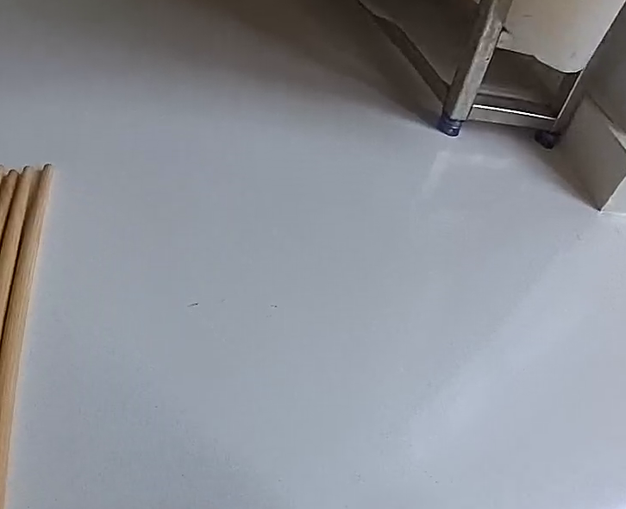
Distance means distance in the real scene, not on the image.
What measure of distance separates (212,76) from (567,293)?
0.639 feet

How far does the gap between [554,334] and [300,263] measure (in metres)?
0.107

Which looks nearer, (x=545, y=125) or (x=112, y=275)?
(x=112, y=275)

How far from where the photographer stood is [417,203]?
226 millimetres

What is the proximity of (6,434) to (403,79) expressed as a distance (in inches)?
10.51

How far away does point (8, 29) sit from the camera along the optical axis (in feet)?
0.916

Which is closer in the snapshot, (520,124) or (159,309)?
(159,309)

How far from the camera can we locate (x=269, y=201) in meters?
0.208

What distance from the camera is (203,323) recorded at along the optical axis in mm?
166

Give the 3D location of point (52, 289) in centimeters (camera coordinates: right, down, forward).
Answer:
(-8.7, 0.9, 16.3)

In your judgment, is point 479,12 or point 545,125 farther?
point 545,125

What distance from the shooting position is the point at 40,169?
0.653 feet

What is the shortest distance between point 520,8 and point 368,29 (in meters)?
0.143

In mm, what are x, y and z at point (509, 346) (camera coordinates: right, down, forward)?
(75, 30, 190)

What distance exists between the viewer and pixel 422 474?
151 mm

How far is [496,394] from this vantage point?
0.175 meters

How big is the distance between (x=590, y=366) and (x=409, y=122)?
14.2 centimetres

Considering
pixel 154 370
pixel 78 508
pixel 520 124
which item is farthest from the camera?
pixel 520 124

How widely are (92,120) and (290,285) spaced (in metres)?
0.123

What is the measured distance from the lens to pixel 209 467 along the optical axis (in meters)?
0.138

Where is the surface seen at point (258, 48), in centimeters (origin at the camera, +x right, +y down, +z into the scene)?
(-2.4, -11.8, 28.7)

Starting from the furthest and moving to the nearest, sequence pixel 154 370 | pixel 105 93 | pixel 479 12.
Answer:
1. pixel 105 93
2. pixel 479 12
3. pixel 154 370

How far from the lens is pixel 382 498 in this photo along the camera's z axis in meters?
0.143
